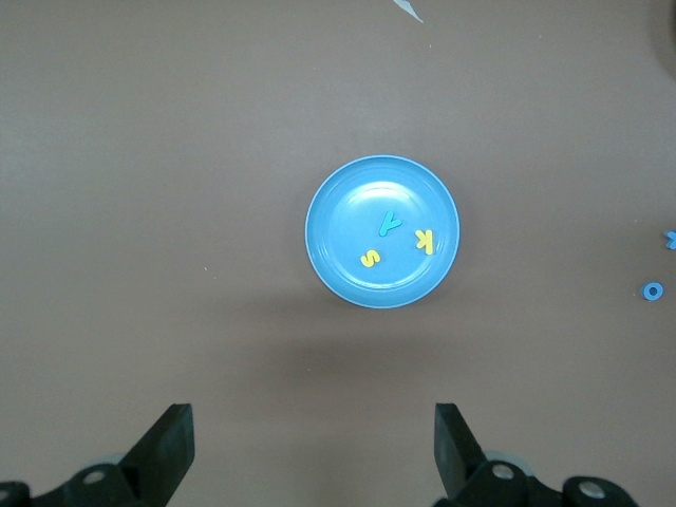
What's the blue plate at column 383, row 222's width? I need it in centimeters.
~19.6 centimeters.
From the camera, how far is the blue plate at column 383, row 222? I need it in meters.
~0.538 meters.
